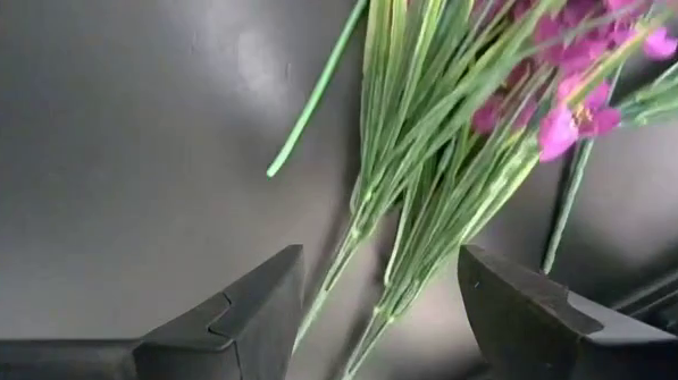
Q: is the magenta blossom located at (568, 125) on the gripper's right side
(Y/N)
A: Y.
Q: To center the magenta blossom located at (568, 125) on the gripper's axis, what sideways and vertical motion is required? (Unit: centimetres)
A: To center the magenta blossom located at (568, 125) on the tool axis, the gripper moves 7.5 centimetres to the right and 3.2 centimetres up.
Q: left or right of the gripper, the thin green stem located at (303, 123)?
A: left
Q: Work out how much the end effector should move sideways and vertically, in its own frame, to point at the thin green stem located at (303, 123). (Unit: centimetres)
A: It's 3.7 centimetres to the left and 2.7 centimetres up.
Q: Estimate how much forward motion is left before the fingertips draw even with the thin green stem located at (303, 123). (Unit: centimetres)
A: Still 8.9 centimetres.
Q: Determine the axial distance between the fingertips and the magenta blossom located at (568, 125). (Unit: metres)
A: Still 0.053 metres.
